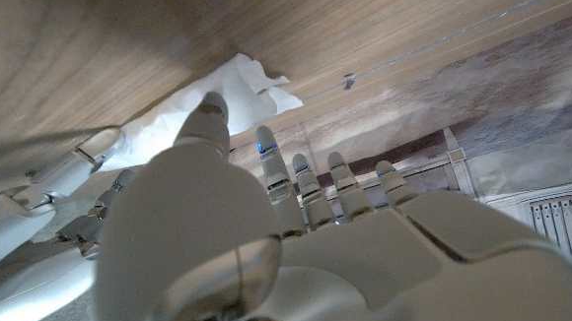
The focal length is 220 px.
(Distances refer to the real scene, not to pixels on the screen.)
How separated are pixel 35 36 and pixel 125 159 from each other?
0.400ft

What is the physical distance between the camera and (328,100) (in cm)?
41.4

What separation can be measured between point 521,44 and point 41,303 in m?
0.754

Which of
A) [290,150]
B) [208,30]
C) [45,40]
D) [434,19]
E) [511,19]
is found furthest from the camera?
[290,150]

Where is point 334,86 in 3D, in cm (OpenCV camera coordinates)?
(6.9, -9.6, 31.4)

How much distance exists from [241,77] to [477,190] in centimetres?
54.0

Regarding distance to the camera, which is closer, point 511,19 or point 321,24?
point 321,24

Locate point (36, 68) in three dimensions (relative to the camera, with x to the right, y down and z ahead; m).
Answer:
(-0.101, -0.034, 0.092)

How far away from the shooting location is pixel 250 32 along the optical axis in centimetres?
11.9

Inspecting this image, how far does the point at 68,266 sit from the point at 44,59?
0.152m

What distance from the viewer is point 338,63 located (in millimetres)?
219

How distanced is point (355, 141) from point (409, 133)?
121mm

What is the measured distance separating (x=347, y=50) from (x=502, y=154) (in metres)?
0.454

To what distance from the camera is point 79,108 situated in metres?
0.136

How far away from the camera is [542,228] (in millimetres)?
427

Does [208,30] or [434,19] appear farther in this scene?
[434,19]

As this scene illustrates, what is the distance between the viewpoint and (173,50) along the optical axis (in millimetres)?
112

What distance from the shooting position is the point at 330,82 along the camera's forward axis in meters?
0.282

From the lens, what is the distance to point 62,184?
5.91 inches

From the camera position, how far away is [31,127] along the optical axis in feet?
0.455

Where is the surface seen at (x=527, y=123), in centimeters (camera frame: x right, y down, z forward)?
(46.4, -6.5, 42.1)

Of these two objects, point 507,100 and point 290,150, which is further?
point 290,150

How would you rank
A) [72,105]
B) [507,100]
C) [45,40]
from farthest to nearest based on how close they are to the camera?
1. [507,100]
2. [72,105]
3. [45,40]
